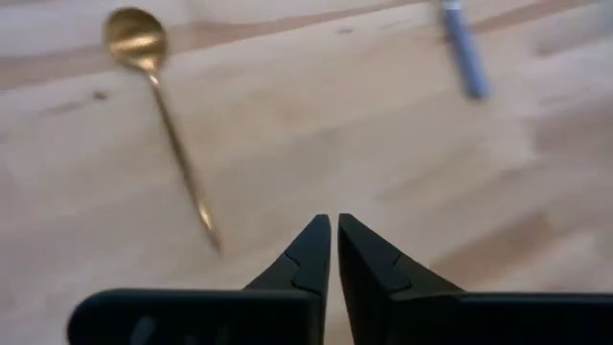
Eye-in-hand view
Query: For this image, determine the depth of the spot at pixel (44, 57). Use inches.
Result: 8.3
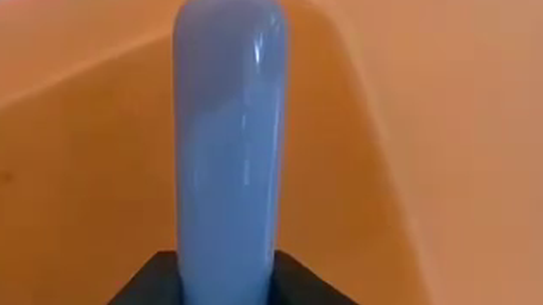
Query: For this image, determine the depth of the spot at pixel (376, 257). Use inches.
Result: 6.3
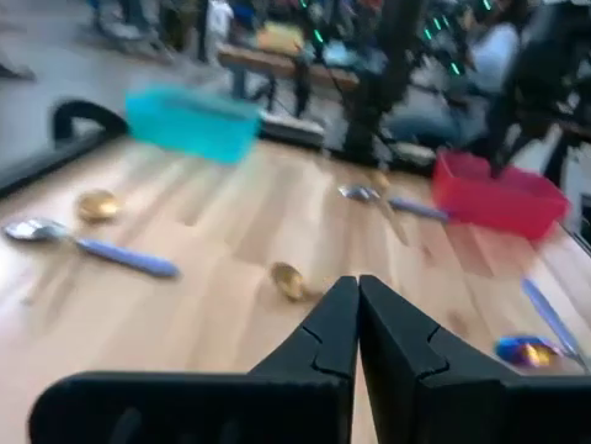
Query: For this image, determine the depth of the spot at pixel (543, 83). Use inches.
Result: 16.0
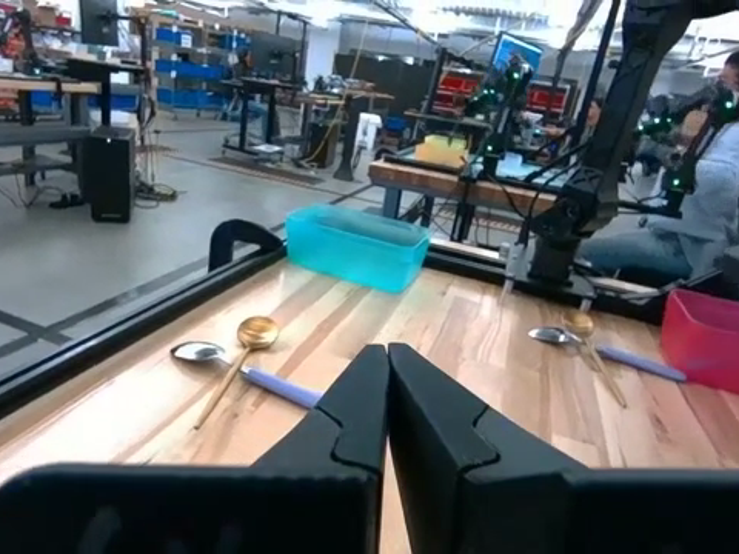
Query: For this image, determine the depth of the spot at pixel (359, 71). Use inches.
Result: 198.3
